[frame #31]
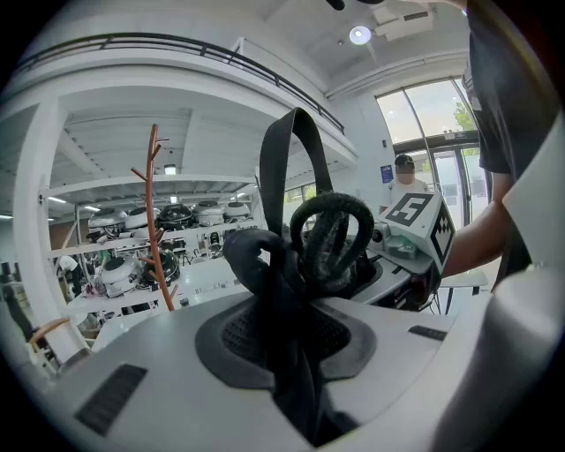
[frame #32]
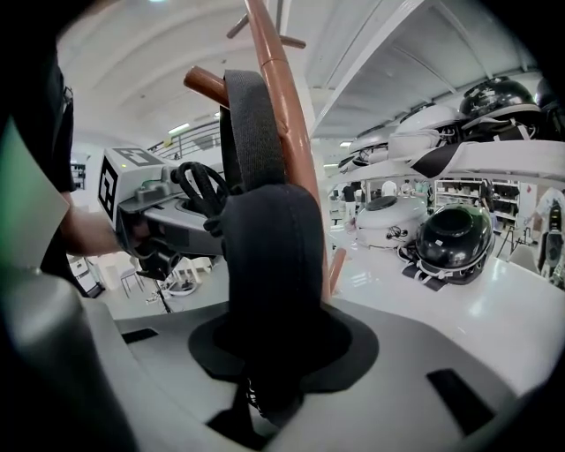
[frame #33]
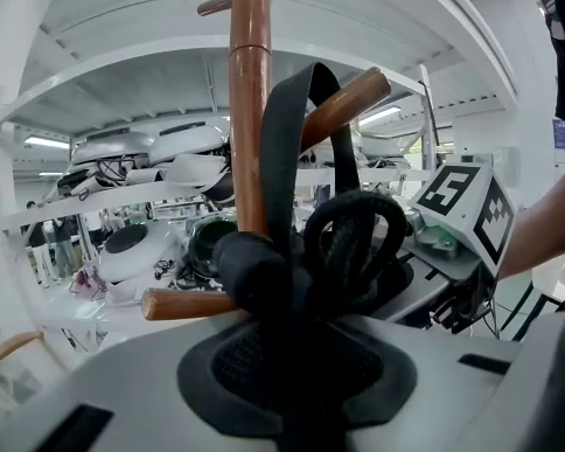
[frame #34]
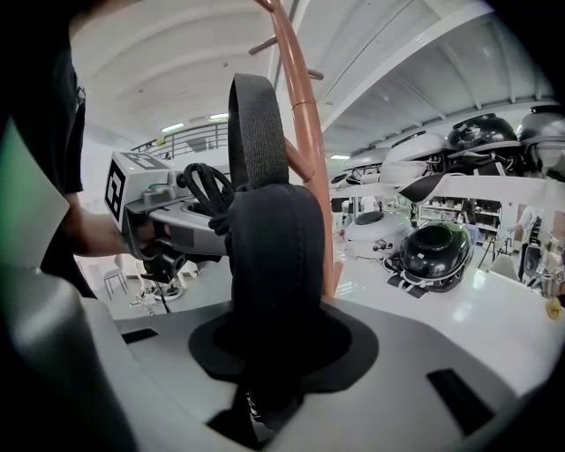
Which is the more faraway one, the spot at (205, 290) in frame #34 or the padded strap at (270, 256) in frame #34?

the spot at (205, 290) in frame #34

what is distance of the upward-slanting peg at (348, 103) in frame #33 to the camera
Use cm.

8 cm

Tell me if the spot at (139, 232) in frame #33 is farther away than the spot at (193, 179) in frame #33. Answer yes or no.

yes

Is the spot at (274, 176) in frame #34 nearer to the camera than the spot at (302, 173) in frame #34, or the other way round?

the spot at (274, 176) in frame #34

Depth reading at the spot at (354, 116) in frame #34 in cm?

57 cm

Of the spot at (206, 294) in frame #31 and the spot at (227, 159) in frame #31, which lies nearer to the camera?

the spot at (206, 294) in frame #31

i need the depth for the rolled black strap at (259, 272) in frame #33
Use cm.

9 cm

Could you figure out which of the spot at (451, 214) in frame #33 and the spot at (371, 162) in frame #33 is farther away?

the spot at (371, 162) in frame #33

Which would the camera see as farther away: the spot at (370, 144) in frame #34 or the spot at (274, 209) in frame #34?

the spot at (370, 144) in frame #34

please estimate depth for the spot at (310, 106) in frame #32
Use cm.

110 cm

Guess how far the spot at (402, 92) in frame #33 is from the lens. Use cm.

63 cm

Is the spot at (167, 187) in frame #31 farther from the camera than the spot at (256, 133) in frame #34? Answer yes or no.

yes

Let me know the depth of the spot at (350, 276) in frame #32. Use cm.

55 cm

